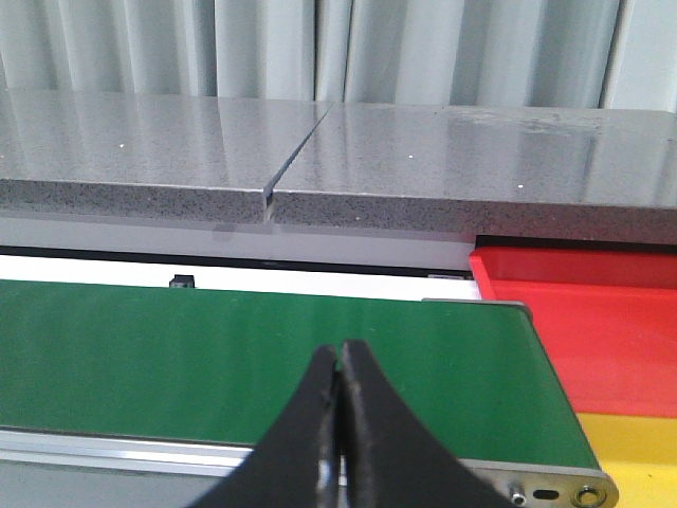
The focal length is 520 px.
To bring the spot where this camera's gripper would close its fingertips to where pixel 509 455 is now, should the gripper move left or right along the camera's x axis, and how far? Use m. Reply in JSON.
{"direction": "right", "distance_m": 0.081}

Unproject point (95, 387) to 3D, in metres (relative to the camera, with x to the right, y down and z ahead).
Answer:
(-0.135, 0.082, 0.296)

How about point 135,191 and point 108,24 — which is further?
point 108,24

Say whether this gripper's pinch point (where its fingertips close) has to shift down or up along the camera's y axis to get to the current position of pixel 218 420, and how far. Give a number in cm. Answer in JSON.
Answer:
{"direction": "down", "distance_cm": 6.1}

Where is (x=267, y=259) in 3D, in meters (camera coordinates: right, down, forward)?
(-0.078, 0.021, 0.592)

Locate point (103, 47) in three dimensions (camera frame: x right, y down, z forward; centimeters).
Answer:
(-51.0, -42.7, 115.3)

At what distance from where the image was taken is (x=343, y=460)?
0.099 metres

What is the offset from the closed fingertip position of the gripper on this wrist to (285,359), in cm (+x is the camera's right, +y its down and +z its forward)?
(-3.4, 4.0, 20.4)

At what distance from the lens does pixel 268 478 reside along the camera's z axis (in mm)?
67

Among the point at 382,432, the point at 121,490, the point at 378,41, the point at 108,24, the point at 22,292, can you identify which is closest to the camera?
the point at 382,432

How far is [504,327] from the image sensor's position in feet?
1.175

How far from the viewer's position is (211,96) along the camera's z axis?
1148 mm

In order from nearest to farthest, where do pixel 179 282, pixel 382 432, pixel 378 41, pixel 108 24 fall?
pixel 382 432
pixel 179 282
pixel 378 41
pixel 108 24

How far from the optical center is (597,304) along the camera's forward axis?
1.735ft

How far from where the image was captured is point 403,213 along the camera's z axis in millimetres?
534

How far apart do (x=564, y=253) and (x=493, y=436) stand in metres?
0.333

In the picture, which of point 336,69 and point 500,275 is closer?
point 500,275

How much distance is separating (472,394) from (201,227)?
375 millimetres

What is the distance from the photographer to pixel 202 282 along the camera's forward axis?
554mm

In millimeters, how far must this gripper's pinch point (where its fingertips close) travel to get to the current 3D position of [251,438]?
166

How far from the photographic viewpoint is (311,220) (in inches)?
21.57

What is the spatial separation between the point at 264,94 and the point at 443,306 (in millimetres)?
853

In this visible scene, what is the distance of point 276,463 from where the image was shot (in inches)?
2.81

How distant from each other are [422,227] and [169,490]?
0.350 metres

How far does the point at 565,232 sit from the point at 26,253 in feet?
1.961

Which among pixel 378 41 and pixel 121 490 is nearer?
pixel 121 490

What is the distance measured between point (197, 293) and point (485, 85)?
0.913m
